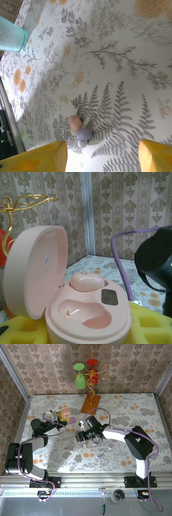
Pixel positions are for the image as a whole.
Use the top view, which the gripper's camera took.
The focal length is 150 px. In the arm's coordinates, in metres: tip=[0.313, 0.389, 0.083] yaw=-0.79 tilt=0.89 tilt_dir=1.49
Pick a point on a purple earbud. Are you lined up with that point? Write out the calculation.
Purple earbud: pixel (84, 133)
Going straight down, the gripper lands at: (145, 136)
Offset right in the image ≈ -0.073 m
Offset up in the image ≈ 0.000 m
Image right, in the arm's axes = (cos(yaw), sin(yaw)) = (cos(-0.79), sin(-0.79)) = (0.704, -0.710)
Image up, in the arm's axes = (-sin(yaw), cos(yaw)) = (0.710, 0.704)
Move = offset right × image right + offset up × image up = -0.073 × (0.704, -0.710) + 0.000 × (0.710, 0.704) = (-0.051, 0.052) m
Target = tip + move = (0.313, 0.389) + (-0.051, 0.052) = (0.262, 0.441) m
Distance to move = √((-0.051)² + 0.052²) = 0.073 m
Lined up (within 0.02 m)? 0.073 ≥ 0.02, so no
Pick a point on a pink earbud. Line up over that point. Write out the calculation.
Pink earbud: pixel (74, 122)
Going straight down, the gripper lands at: (145, 136)
Offset right in the image ≈ -0.089 m
Offset up in the image ≈ 0.014 m
Image right, in the arm's axes = (cos(yaw), sin(yaw)) = (cos(-0.79), sin(-0.79)) = (0.704, -0.710)
Image up, in the arm's axes = (-sin(yaw), cos(yaw)) = (0.710, 0.704)
Move = offset right × image right + offset up × image up = -0.089 × (0.704, -0.710) + 0.014 × (0.710, 0.704) = (-0.053, 0.073) m
Target = tip + move = (0.313, 0.389) + (-0.053, 0.073) = (0.260, 0.462) m
Distance to move = √((-0.053)² + 0.073²) = 0.090 m
Already lined up (within 0.02 m)? 0.090 ≥ 0.02, so no
